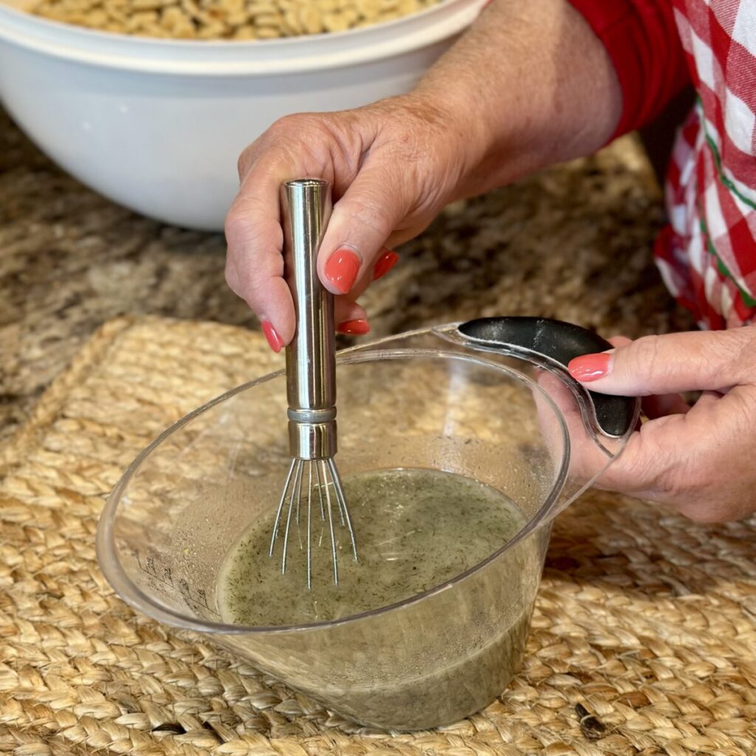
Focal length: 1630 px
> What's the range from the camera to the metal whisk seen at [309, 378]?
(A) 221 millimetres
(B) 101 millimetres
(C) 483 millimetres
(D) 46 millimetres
C
